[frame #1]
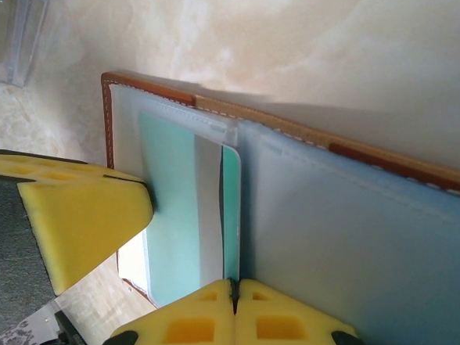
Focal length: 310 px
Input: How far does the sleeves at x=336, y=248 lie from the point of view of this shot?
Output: 6.9 cm.
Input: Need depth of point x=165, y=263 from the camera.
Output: 13.3 cm.
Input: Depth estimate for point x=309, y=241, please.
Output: 7.4 cm.
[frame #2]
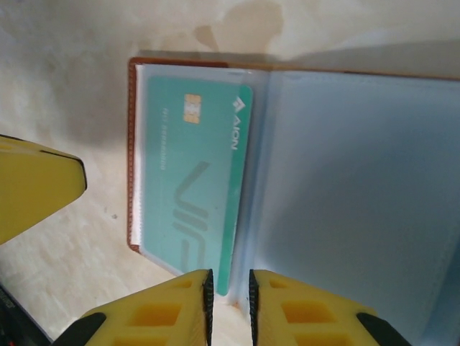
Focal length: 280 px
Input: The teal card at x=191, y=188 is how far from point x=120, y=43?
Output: 8.7 cm.
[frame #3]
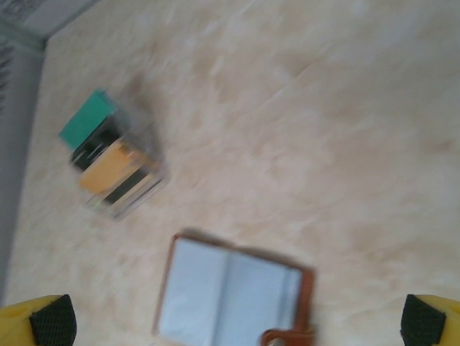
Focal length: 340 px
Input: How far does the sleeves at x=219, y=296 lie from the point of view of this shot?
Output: 30.3 cm.
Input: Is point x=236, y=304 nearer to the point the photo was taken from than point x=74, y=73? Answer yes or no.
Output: Yes.
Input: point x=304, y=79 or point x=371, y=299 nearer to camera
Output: Point x=371, y=299.
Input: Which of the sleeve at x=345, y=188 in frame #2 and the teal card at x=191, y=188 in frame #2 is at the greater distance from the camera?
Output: The teal card.
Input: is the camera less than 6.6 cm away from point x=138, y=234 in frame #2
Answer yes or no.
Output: No.
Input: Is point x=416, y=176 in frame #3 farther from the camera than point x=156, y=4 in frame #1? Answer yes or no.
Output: Yes.
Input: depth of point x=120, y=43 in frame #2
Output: 14.4 cm.
